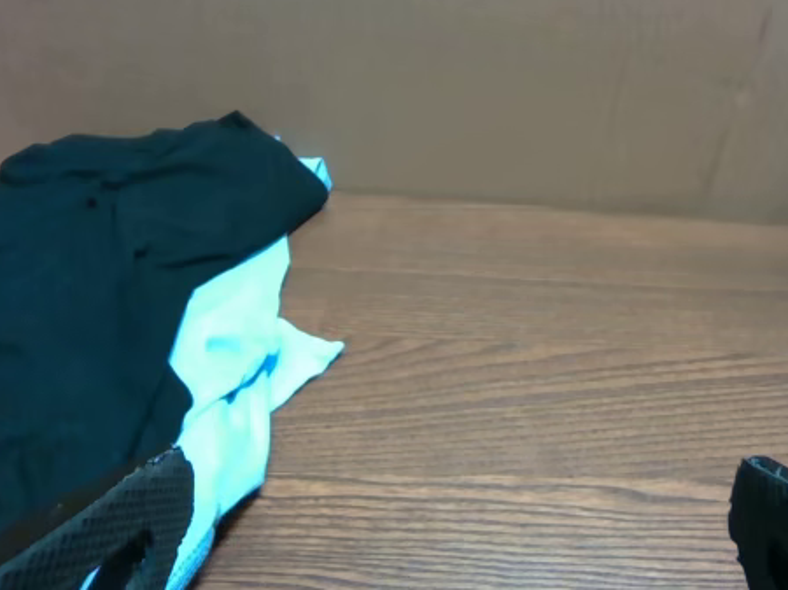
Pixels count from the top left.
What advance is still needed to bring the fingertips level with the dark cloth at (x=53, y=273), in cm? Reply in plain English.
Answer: In the pointing direction, the distance still to close between the jaws and the dark cloth at (x=53, y=273) is 24.4 centimeters.
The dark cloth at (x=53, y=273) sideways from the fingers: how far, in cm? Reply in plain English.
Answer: To line the gripper up with the dark cloth at (x=53, y=273), it needs to move 25.7 centimeters to the left.
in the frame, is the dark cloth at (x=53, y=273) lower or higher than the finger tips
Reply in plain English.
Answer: In the frame, the dark cloth at (x=53, y=273) appears higher than the finger tips.
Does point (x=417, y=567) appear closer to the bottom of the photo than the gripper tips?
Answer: Yes.
